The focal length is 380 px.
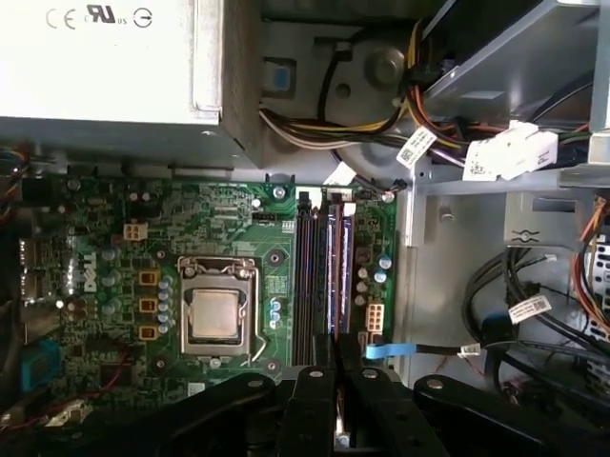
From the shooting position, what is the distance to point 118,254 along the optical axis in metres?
0.246

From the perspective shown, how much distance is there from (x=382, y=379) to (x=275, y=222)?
152mm

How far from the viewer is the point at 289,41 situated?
251 millimetres

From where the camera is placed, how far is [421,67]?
189 millimetres

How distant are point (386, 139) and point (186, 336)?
18.6 cm

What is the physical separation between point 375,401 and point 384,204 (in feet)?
0.569

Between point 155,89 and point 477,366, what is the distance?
9.81 inches

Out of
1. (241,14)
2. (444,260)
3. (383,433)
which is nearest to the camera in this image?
(383,433)

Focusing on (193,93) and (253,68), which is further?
(253,68)

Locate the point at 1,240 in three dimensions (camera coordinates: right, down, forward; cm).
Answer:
(-15.1, 0.4, 18.4)

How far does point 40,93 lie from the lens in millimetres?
102

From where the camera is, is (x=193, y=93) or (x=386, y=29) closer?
(x=193, y=93)

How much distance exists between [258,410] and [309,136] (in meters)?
0.179

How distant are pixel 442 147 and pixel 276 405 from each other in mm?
191

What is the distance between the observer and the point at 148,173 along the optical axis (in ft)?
0.818

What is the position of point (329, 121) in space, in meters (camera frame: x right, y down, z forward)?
(0.016, -0.076, 0.256)

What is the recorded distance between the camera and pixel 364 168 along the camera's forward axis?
26.2cm

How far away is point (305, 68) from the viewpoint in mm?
253

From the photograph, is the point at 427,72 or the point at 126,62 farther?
the point at 427,72

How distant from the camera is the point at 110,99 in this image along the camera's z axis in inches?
4.06

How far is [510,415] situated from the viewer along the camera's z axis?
3.55 inches

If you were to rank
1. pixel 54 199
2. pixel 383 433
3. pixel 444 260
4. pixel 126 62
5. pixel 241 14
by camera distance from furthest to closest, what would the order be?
pixel 444 260 → pixel 54 199 → pixel 241 14 → pixel 126 62 → pixel 383 433

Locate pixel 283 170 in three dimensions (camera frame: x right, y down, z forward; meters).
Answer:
(-0.015, -0.042, 0.258)
